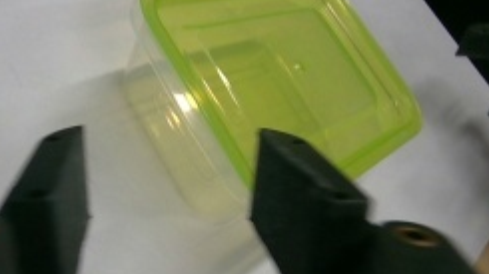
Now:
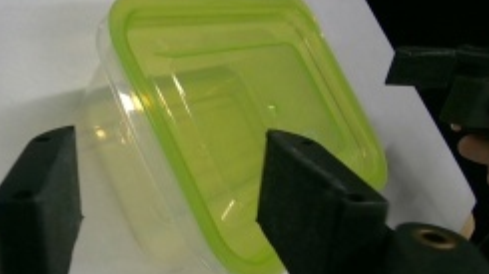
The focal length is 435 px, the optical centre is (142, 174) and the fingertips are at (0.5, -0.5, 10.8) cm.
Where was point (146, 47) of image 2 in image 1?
[176, 22]
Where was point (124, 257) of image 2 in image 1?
[173, 211]
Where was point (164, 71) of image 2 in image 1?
[196, 45]
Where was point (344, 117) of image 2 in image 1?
[372, 70]
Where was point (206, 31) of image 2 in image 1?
[231, 4]
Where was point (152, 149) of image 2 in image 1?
[192, 116]
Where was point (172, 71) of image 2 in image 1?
[203, 44]
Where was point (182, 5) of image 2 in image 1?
out of view
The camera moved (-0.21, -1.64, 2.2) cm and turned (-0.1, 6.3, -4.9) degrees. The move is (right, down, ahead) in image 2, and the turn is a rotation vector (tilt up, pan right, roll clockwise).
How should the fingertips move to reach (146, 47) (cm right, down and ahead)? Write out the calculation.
Same point in image 1: (176, 22)
Lens distortion: small
With the camera's turn undone = (176, 22) rotated by (0.1, -6.3, 4.9) degrees = (141, 23)
Parallax in y = 23 − 47 = -24 px
Pixels from centre = 23 − 174 = -151 px
Depth = (focal length × move down − pixels from centre × move ahead) ÷ parallax = (435 × (-1.64) − (-151) × 2.2) ÷ (-24) = (-713.4 − (-332.2)) ÷ (-24) = -381.2 ÷ (-24) = 15.9 cm
Right of the camera = (x − centre x) × depth ÷ focal length = (146 − 142) × 15.9 ÷ 435 = 0.1 cm
Down from the camera = (y − centre y) × depth ÷ focal length = (47 − 174) × 15.9 ÷ 435 = -4.6 cm
Offset = (right, down, depth) − fingertips = (0.1, -4.6, 15.9) − (0.5, -0.5, 10.8) = (-0.4, -4.1, 5.1) cm
Would closing now pinch that exact spot? no
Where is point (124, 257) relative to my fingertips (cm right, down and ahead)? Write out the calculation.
Same point in image 1: (173, 211)
Lens distortion: small
With the camera's turn undone = (173, 211) rotated by (0.1, -6.3, 4.9) degrees = (122, 211)
Parallax in y = 211 − 257 = -46 px
Pixels from centre = 211 − 174 = 37 px
Depth = (focal length × move down − pixels from centre × move ahead) ÷ parallax = (435 × (-1.64) − 37 × 2.2) ÷ (-46) = (-713.4 − 81.4) ÷ (-46) = -794.8 ÷ (-46) = 17.3 cm
Right of the camera = (x − centre x) × depth ÷ focal length = (124 − 142) × 17.3 ÷ 435 = -0.7 cm
Down from the camera = (y − centre y) × depth ÷ focal length = (257 − 174) × 17.3 ÷ 435 = 3.3 cm
Offset = (right, down, depth) − fingertips = (-0.7, 3.3, 17.3) − (0.5, -0.5, 10.8) = (-1.2, 3.8, 6.5) cm
Would closing now pinch that exact spot? no
